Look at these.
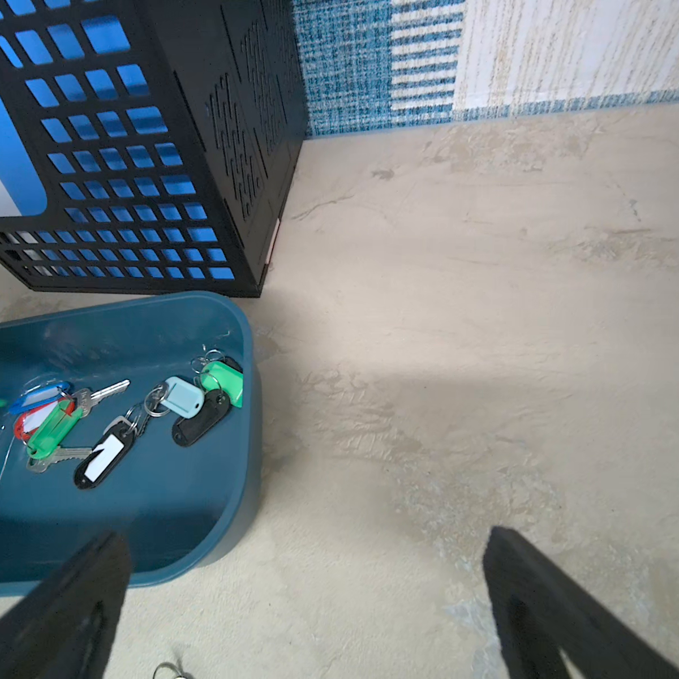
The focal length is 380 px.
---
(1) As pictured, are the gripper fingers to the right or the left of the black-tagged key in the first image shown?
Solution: Right
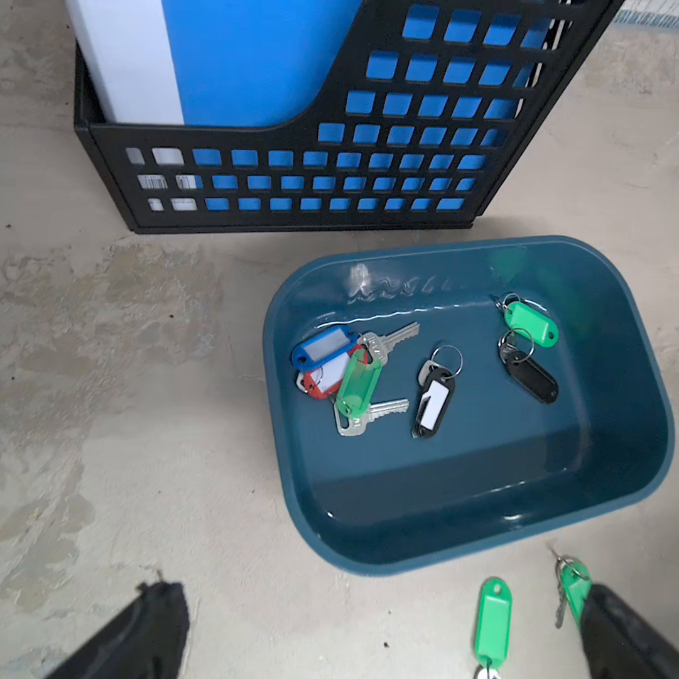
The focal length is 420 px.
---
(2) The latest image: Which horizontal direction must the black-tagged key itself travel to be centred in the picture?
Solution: Left
